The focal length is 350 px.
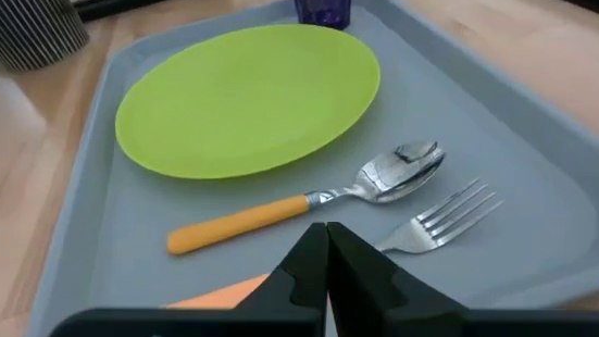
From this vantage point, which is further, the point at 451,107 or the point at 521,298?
the point at 451,107

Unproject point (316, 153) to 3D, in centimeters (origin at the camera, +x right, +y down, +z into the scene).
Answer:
(1.3, -1.1, 27.7)

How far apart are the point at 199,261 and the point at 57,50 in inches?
17.83

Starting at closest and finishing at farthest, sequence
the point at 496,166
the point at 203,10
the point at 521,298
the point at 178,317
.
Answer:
1. the point at 178,317
2. the point at 521,298
3. the point at 496,166
4. the point at 203,10

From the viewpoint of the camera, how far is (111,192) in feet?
0.921

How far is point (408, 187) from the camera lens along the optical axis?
0.229m

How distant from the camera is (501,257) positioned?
0.635ft

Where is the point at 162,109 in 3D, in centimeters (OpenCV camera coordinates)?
(-13.3, -5.8, 33.9)

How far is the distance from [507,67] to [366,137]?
0.499ft

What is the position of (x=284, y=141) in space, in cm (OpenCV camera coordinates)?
(-1.3, -2.2, 28.9)

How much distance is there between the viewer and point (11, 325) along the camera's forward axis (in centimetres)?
20.8

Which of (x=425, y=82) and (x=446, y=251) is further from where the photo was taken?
(x=425, y=82)

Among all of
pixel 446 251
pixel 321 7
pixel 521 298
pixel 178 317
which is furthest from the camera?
pixel 321 7

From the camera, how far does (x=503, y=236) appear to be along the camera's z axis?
20.2cm

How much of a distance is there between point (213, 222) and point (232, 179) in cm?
4.6

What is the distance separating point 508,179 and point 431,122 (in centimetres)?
7.5

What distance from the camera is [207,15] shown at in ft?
1.747

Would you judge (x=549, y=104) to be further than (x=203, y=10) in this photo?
No

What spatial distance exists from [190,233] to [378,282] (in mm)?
185

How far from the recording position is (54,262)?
0.217 meters

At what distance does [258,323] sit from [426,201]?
213mm

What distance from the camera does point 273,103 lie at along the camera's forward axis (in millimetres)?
332

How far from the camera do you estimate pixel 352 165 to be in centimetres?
26.2
